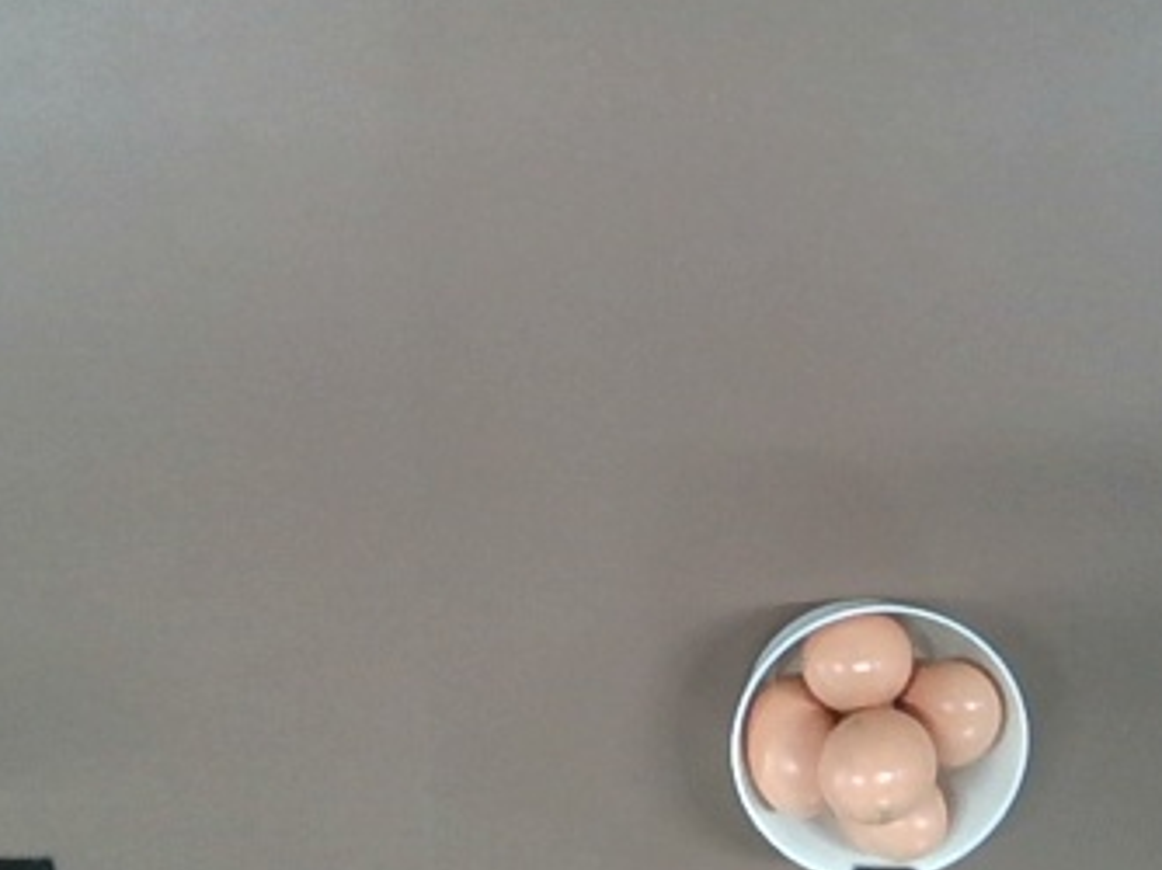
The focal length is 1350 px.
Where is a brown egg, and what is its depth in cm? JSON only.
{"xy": [874, 767], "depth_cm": 50.8}
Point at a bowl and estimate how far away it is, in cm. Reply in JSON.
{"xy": [982, 791], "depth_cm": 54.1}
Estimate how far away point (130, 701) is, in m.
0.59
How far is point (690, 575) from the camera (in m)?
0.57
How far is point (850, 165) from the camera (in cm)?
54.3
